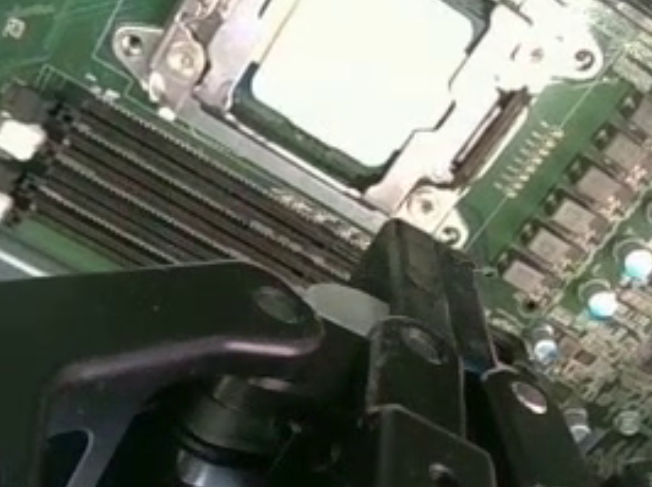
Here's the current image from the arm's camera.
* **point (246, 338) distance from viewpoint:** 10.3 cm
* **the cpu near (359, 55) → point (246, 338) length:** 14.4 cm
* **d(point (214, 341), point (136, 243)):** 16.9 cm
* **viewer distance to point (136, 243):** 26.4 cm
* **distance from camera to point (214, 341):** 10.0 cm
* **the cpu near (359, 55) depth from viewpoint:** 23.5 cm
